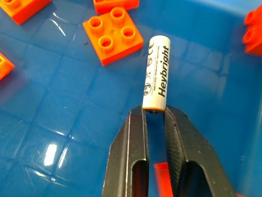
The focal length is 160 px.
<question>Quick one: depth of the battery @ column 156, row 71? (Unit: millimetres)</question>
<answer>100</answer>
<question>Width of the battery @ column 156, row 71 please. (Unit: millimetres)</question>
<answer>14</answer>
